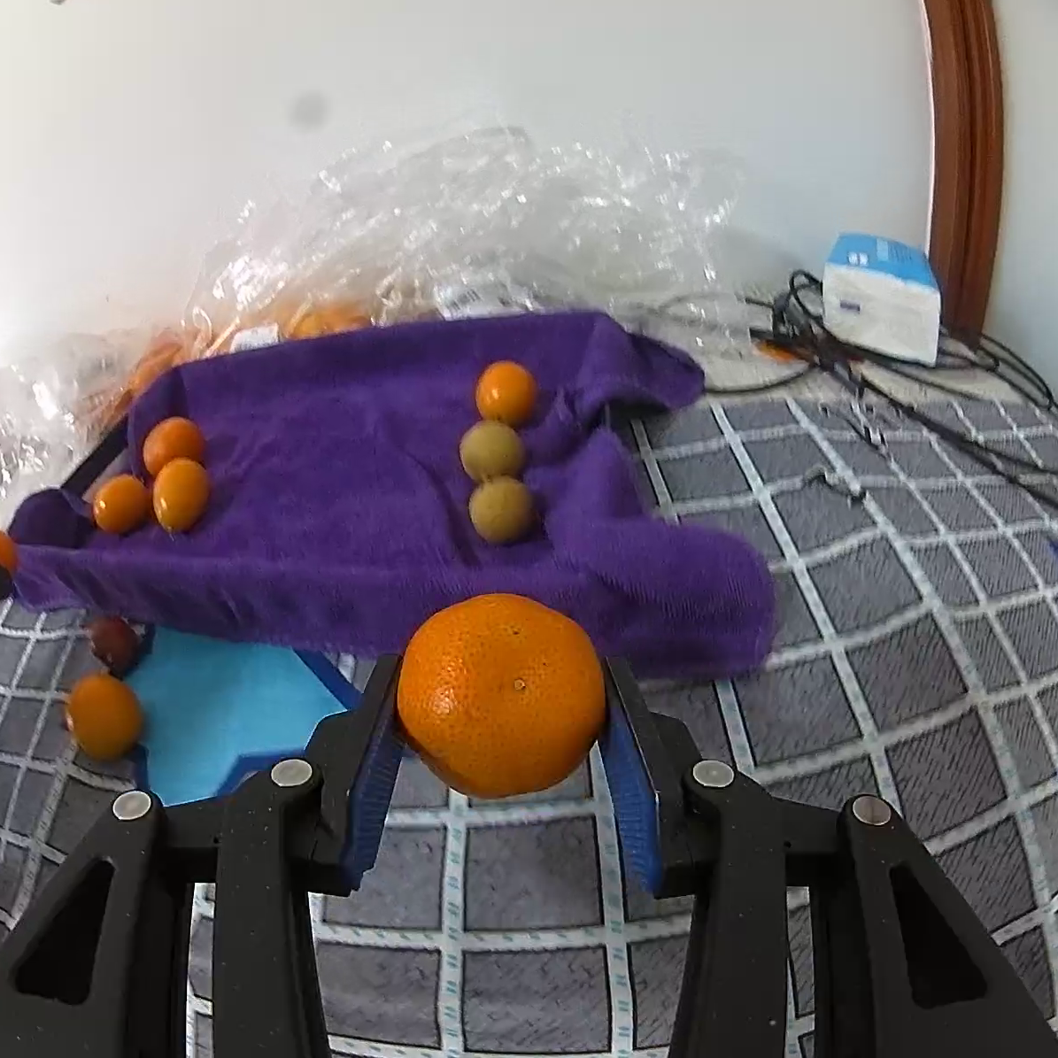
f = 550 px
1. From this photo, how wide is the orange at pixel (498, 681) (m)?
0.038 metres
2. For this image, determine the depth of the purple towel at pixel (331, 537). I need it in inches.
9.1 inches
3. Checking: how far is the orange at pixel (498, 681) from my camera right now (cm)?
9.3 centimetres
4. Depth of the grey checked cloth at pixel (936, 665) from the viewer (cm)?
13.3 centimetres
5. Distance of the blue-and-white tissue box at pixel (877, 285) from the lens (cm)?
27.0 centimetres
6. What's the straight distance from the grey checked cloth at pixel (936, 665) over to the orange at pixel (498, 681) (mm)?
149 millimetres
